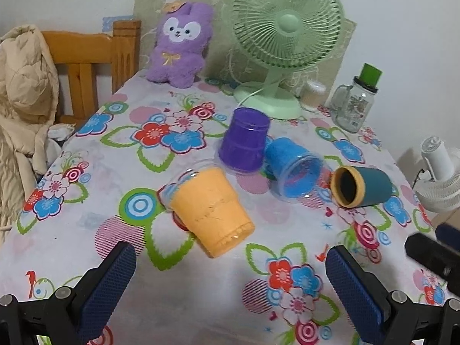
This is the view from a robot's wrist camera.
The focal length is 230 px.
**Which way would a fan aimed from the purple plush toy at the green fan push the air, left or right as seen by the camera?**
right

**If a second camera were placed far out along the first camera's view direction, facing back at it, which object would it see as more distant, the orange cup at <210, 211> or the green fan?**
the orange cup

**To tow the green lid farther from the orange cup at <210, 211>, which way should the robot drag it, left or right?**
right

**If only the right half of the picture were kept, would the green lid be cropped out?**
no

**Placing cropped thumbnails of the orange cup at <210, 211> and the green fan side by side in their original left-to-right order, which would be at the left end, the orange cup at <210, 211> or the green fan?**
the orange cup

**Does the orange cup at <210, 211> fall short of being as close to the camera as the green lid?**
no

